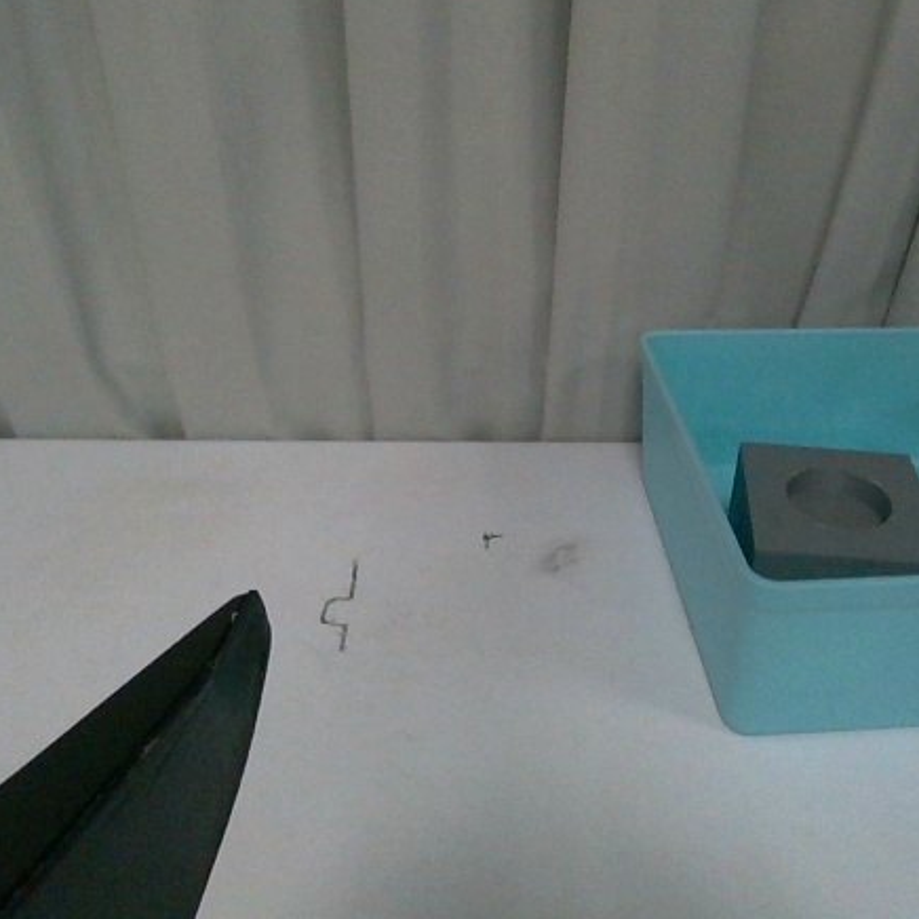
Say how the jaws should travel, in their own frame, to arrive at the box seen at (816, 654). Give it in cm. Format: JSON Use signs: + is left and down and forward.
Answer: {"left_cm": -12.1, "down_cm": 19.8, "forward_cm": 18.7}
